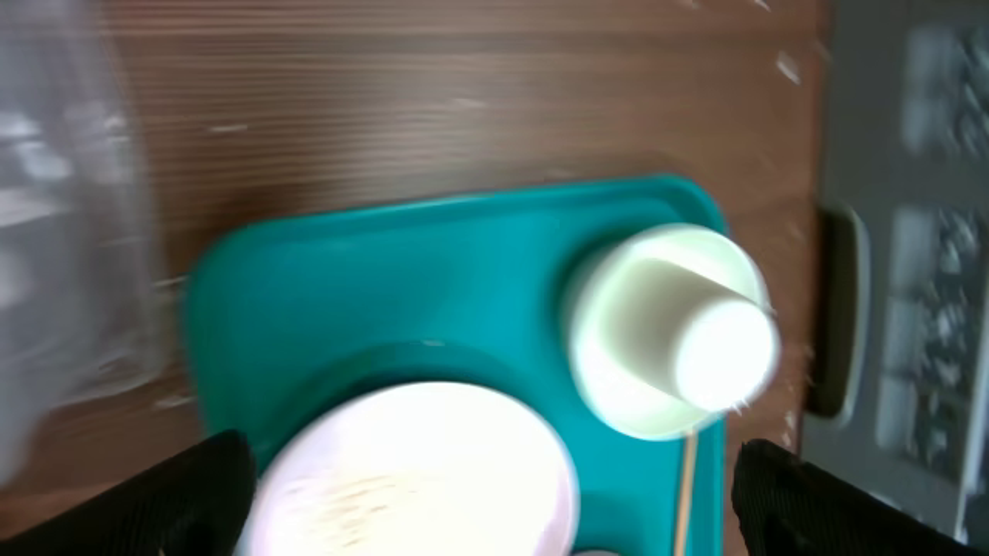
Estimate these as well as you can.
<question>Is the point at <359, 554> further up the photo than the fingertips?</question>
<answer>No.</answer>
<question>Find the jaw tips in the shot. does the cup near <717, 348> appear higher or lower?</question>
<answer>The cup near <717, 348> is higher in the shot.</answer>
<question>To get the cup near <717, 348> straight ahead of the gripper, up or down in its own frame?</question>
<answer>For pointing at the cup near <717, 348>, the required vertical shift in the tool frame is down.</answer>
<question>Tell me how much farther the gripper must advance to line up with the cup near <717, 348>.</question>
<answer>12.5 cm from the fingertips.</answer>
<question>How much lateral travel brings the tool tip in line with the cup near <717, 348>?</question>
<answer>For the cup near <717, 348>: 10.3 cm to the right.</answer>
